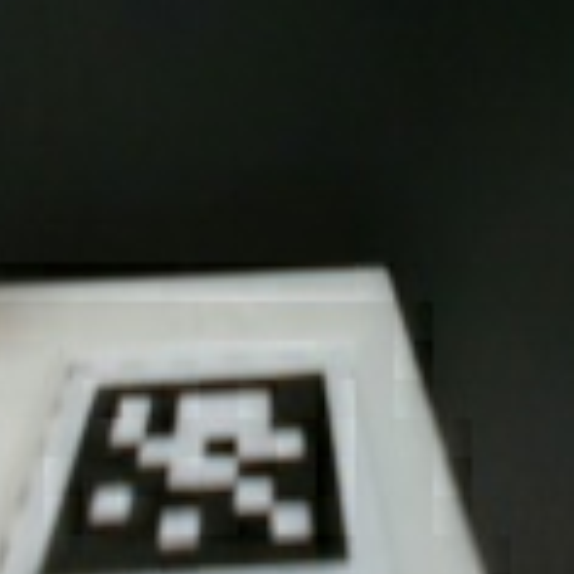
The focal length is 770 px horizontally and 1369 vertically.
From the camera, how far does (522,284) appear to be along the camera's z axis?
10.1cm

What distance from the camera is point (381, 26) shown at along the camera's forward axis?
0.094 metres

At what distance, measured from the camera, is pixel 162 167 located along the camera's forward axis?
0.312 ft

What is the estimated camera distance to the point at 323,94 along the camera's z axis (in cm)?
9.5

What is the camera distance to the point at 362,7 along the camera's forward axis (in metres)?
0.093

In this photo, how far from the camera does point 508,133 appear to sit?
97 mm

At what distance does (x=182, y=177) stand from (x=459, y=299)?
0.037m

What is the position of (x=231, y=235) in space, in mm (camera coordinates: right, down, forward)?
(-7, -4, 97)

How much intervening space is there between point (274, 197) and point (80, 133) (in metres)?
0.024

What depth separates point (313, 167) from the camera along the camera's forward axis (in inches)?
3.79

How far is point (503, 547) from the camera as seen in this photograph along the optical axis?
0.107 m

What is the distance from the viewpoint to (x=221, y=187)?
0.096m

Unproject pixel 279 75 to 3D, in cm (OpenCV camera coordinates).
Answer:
(-0.1, -1.5, 9.4)

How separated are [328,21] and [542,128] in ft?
0.093

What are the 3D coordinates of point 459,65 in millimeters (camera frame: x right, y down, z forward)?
(21, -15, 95)

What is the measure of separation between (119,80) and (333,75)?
0.026 metres

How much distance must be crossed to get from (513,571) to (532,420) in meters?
0.013

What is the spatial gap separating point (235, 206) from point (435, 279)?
26 millimetres
